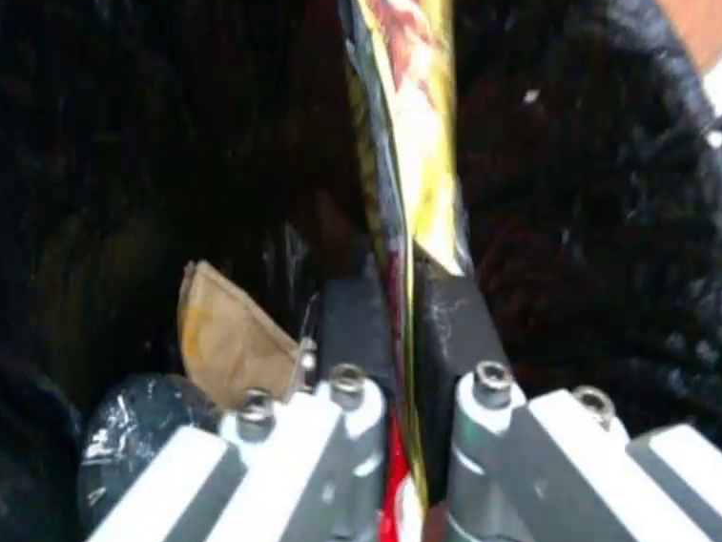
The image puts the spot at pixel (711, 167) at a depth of 17.3 centimeters.
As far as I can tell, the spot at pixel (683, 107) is 17.8 centimeters from the camera.
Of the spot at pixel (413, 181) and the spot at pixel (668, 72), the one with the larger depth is the spot at pixel (668, 72).
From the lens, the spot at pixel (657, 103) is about 18.6 centimeters away.
